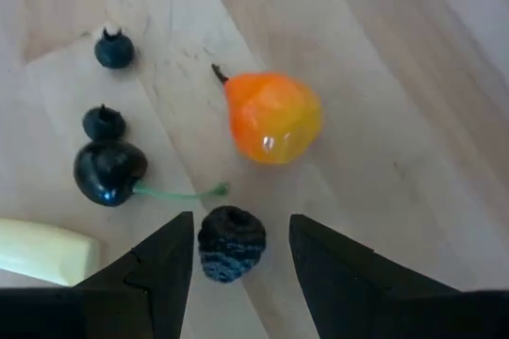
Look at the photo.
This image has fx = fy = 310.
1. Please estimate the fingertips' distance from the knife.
91 millimetres
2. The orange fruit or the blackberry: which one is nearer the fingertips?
The blackberry
